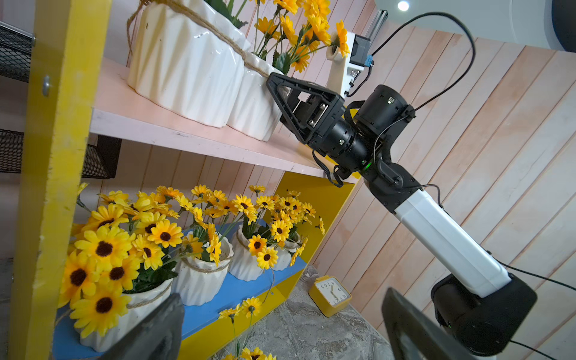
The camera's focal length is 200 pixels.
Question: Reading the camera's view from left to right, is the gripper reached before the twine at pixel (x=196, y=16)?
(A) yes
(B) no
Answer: B

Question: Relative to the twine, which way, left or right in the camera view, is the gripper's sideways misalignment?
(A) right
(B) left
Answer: A

